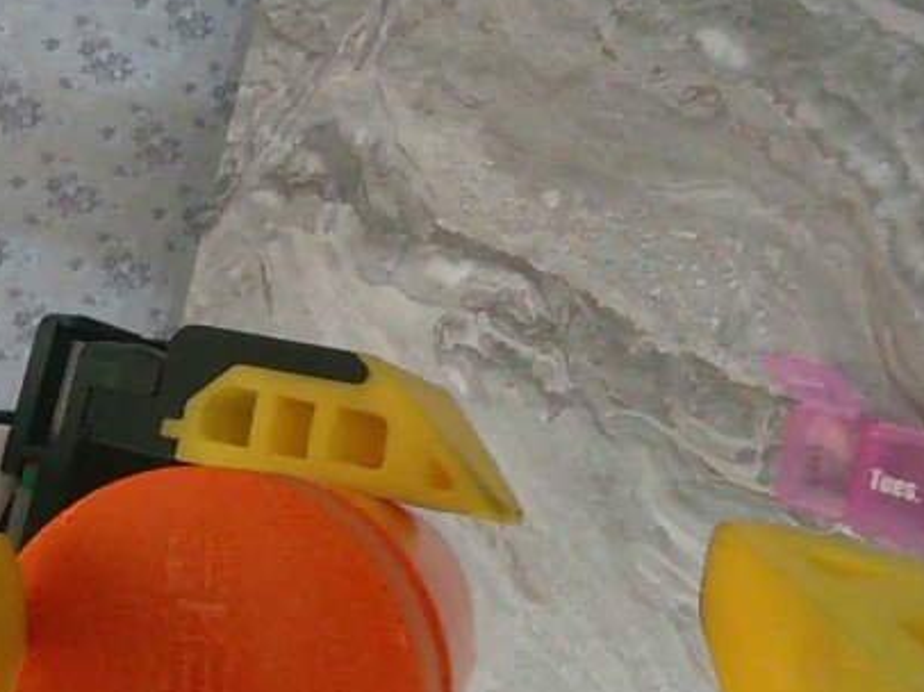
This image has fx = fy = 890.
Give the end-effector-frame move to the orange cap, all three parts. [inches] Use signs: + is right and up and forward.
-0.5, -0.1, -0.2

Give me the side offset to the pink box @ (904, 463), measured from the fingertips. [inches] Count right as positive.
7.6

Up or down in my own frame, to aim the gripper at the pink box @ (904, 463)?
down

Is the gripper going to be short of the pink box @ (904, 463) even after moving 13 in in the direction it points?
nope

